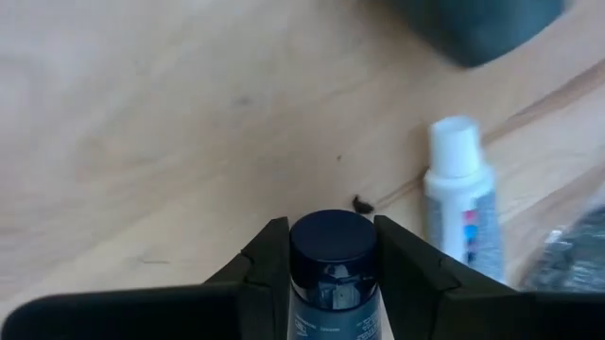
[request] From the camera's view, which side of the rounded cap at (457, 154) should you push, right or left, to slide it away from the small dark blue bottle at (335, 298)?
(A) right (B) left
[reply] (B)
[request] If the screen darkens row by row starting at the bottom, which of the small dark blue bottle at (335, 298) or the rounded cap at (457, 154) goes dark first?
(A) the rounded cap (B) the small dark blue bottle
[reply] (B)
[request] To tow the rounded cap at (457, 154) farther from the small dark blue bottle at (335, 298), which way should the robot drag it, left or right?
(A) left (B) right
[reply] (B)
